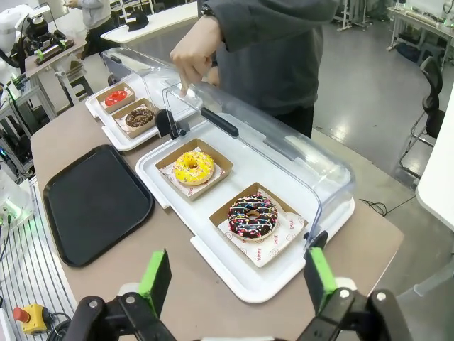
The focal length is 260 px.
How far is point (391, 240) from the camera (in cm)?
42.8
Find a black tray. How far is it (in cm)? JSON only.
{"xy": [96, 200], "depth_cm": 58.6}
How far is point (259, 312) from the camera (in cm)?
38.4
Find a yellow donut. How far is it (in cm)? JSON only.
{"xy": [194, 167], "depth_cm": 59.1}
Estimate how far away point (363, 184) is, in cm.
146.2
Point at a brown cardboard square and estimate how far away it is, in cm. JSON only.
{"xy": [220, 159], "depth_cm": 59.1}
